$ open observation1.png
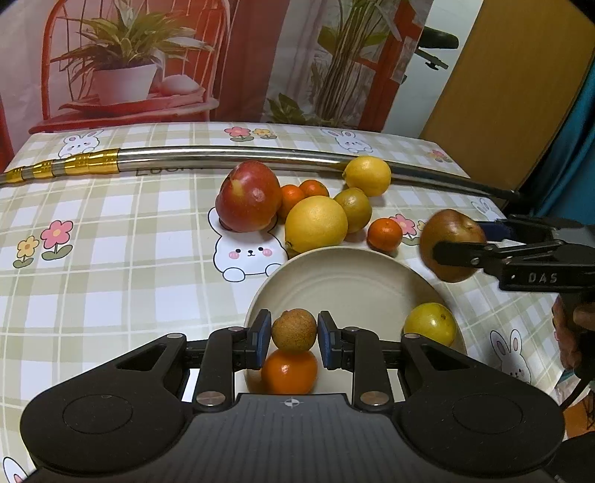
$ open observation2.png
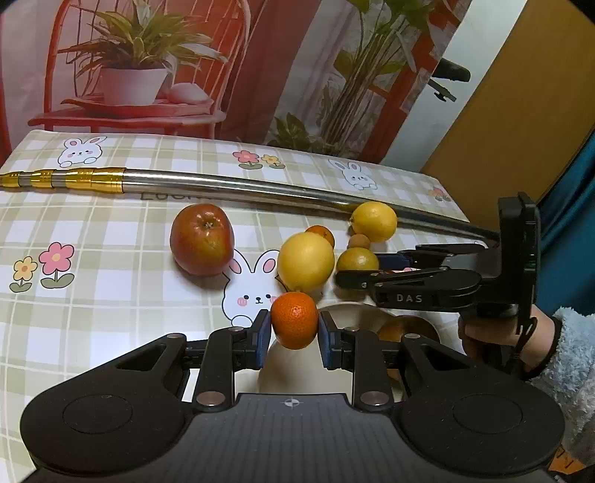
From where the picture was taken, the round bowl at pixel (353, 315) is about 25.8 centimetres away.
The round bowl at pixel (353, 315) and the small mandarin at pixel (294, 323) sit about 13.0 centimetres from each other.
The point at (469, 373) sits 6.2 centimetres from the camera.
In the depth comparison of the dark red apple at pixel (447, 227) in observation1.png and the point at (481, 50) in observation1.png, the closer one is the dark red apple at pixel (447, 227) in observation1.png.
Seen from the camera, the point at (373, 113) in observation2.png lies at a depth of 65.3 centimetres.
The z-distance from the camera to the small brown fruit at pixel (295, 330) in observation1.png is 14.3 centimetres.
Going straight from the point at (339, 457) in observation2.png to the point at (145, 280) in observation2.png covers 23.3 centimetres.
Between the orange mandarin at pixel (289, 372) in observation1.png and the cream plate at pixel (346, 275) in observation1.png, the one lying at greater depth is the cream plate.
